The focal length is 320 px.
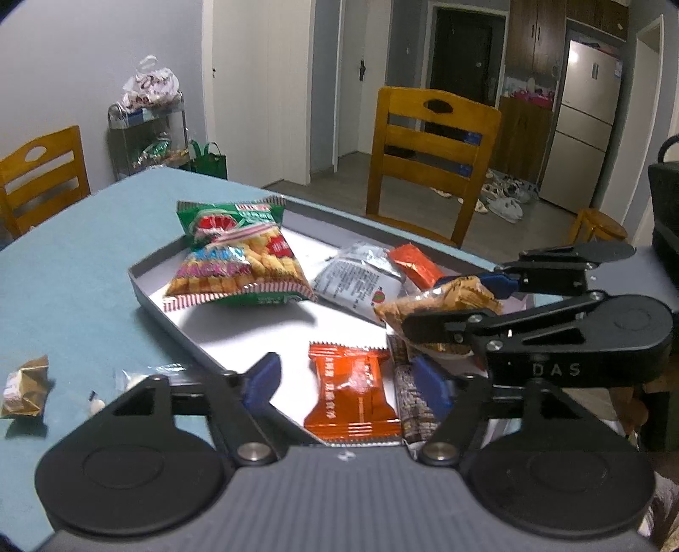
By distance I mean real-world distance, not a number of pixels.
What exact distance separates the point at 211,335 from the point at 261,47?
7.101 ft

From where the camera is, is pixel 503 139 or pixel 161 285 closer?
pixel 161 285

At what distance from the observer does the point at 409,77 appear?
307.9cm

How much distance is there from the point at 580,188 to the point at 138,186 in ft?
10.853

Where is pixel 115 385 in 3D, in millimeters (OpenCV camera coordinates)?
(-174, 78, 181)

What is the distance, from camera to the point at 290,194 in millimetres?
2264

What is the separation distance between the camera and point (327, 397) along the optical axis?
17.3cm

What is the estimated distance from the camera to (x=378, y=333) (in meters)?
0.241

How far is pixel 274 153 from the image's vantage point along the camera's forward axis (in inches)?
88.03

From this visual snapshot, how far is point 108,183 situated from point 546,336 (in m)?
1.648

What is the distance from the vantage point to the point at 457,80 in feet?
9.596

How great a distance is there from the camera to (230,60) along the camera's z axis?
1471 millimetres

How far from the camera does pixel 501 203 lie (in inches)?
88.60

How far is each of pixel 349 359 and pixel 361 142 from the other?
3442 millimetres

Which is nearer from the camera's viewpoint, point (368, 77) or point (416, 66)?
point (368, 77)

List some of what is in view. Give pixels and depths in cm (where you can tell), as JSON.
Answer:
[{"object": "wooden chair", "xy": [428, 161]}, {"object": "grey tray", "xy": [147, 293]}, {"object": "small clear wrapper", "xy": [136, 376]}, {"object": "orange wafer packet", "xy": [352, 391], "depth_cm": 17.4}, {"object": "crumpled gold wrapper", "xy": [26, 388]}, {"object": "blue tablecloth", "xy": [85, 263], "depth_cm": 29.7}]

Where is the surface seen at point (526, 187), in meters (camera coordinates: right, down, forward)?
(1.791, -0.931, 2.624)

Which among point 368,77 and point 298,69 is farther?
point 368,77
